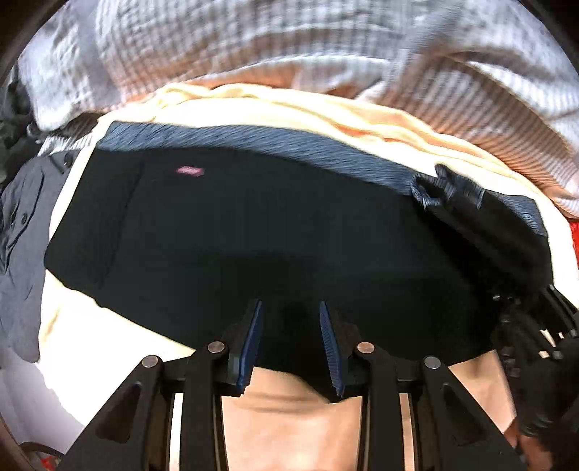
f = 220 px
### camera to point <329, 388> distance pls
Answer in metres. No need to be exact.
About 0.14 m

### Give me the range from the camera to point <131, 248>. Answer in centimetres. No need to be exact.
About 15 cm

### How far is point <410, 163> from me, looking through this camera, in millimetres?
About 216 mm

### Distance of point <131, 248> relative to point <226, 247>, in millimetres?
About 85 mm

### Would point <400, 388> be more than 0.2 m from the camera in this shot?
No

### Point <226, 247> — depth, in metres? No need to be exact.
About 0.16 m

